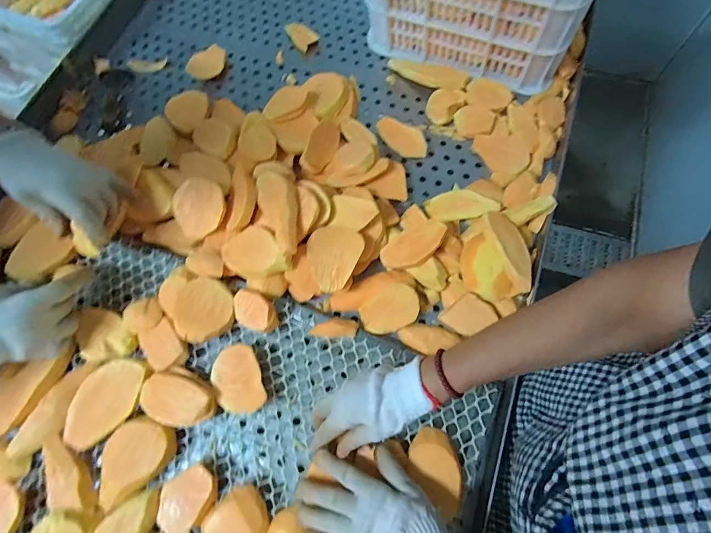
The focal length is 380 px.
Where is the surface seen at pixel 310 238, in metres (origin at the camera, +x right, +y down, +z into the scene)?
(-0.062, -0.039, 0.550)

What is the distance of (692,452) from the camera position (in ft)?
0.588

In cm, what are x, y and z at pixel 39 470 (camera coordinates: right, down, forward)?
(-40.1, 26.1, 50.3)

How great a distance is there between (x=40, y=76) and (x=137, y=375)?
0.850 m

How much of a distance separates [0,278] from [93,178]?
8.68 inches

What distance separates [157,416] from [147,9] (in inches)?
31.70

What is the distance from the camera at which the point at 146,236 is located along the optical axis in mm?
593

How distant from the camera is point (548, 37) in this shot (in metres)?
0.556

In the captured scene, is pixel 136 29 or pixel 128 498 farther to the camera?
pixel 136 29

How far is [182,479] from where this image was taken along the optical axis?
0.460 metres

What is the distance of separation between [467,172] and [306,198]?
273 millimetres

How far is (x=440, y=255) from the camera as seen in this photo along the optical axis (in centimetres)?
56.0

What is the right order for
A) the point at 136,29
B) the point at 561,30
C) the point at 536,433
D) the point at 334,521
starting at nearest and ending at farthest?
1. the point at 536,433
2. the point at 334,521
3. the point at 561,30
4. the point at 136,29

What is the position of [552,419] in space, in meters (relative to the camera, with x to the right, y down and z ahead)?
(0.204, 0.158, 0.382)

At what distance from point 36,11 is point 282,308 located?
35.15 inches

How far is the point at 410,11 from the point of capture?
619mm

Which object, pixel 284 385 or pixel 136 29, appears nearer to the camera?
pixel 284 385

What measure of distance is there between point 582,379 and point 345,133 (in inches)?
19.79

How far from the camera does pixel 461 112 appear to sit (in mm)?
646

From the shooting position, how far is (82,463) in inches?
19.45

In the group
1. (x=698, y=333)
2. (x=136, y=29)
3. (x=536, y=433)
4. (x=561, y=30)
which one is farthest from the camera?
(x=136, y=29)

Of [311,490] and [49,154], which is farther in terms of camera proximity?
[49,154]

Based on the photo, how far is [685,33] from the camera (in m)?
1.219
